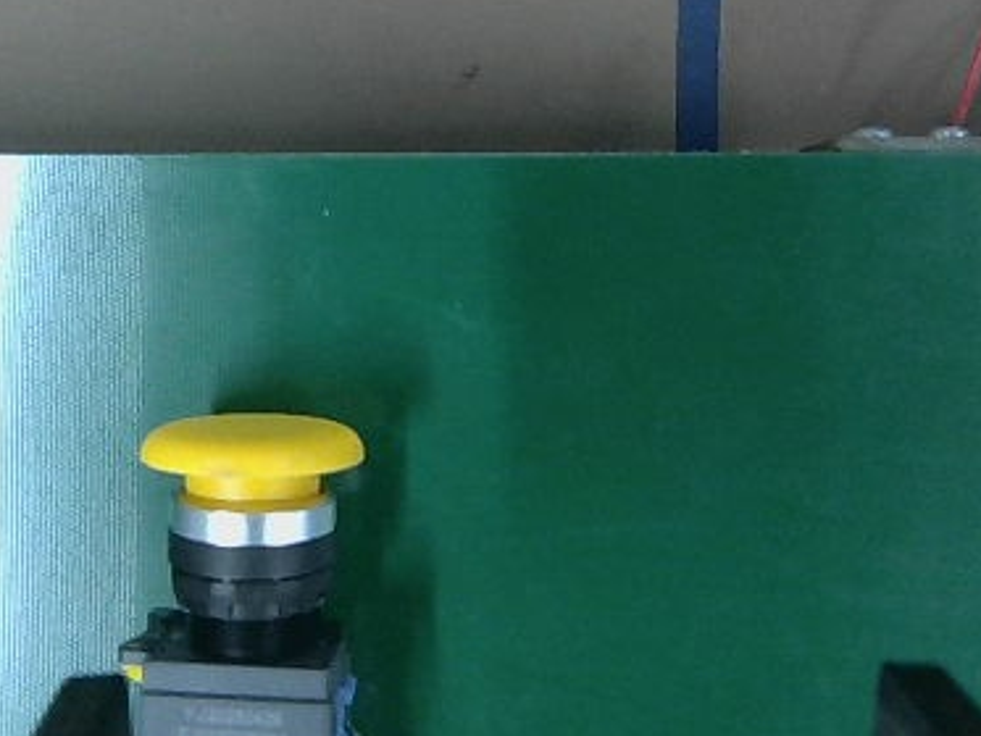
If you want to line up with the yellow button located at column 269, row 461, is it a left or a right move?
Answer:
left
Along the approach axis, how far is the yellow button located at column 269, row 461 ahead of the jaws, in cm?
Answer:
5 centimeters
